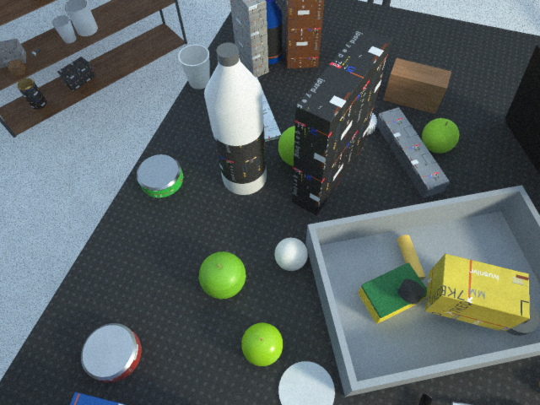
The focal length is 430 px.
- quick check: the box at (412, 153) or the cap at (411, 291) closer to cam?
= cap
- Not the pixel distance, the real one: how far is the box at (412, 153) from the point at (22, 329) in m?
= 1.283
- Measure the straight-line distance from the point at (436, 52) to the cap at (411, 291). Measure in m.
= 0.639
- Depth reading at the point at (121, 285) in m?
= 0.748
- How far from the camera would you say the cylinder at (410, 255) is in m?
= 0.736
